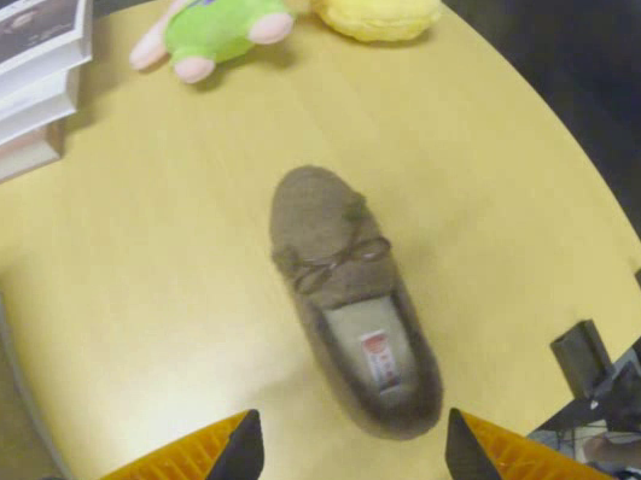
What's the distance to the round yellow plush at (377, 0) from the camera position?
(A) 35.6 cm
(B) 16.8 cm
A
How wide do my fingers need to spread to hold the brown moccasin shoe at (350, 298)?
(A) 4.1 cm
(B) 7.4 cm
B
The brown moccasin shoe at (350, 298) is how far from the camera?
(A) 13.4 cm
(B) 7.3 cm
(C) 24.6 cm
C
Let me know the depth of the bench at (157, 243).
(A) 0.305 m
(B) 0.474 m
A
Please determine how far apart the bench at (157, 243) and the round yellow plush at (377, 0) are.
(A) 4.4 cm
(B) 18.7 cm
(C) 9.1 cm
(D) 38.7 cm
D
